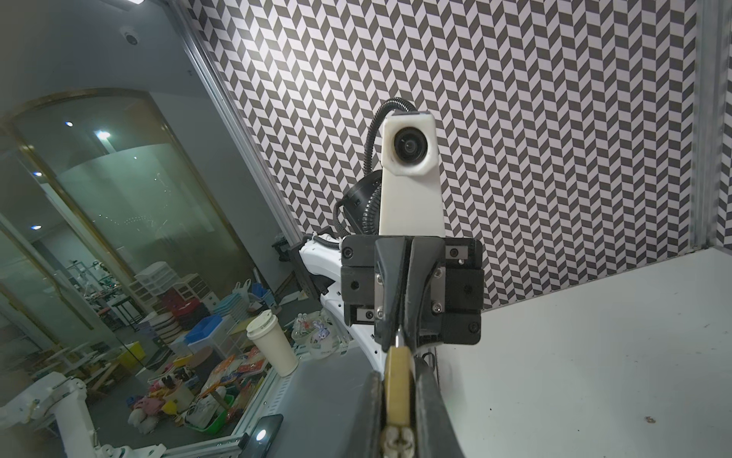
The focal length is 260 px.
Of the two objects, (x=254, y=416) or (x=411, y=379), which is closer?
(x=411, y=379)

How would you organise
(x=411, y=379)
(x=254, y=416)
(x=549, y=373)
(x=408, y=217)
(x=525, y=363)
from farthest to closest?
(x=254, y=416), (x=525, y=363), (x=549, y=373), (x=408, y=217), (x=411, y=379)

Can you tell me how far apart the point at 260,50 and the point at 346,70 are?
0.203 metres

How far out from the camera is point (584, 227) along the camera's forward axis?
0.677 m

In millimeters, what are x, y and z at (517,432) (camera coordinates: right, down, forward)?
(212, 307, 442)

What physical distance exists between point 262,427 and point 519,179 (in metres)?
0.888

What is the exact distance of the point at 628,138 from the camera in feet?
1.938

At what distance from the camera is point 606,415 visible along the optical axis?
414 mm

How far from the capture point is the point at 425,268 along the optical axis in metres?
0.135

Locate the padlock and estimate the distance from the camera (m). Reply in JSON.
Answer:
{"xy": [397, 376], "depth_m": 0.085}

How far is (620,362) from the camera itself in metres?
0.473

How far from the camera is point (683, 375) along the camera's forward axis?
0.418 m

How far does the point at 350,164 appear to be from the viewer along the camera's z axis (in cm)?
66.7

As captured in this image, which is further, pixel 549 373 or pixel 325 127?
pixel 325 127

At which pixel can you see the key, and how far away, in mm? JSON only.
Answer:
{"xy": [398, 336], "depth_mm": 104}

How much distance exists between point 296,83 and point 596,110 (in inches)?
27.23

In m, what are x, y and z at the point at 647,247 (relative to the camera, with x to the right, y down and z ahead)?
(0.677, 0.006, 0.681)

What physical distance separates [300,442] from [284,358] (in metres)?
0.263

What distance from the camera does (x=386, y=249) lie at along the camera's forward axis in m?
0.150
